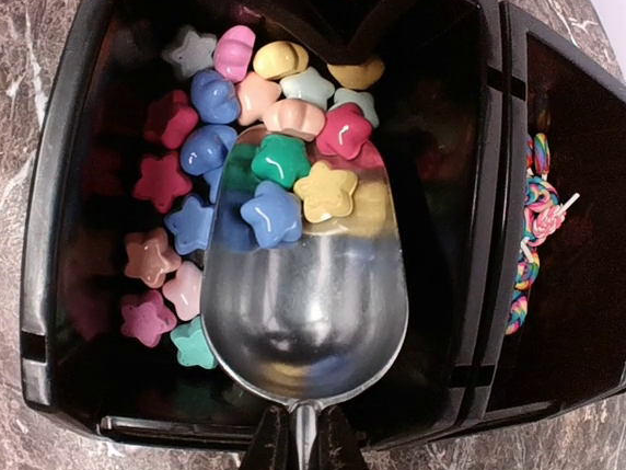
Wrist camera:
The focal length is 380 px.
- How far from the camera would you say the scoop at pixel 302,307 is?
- ~12 centimetres
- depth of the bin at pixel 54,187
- ~7 centimetres
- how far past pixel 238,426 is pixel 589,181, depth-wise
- ~5 centimetres
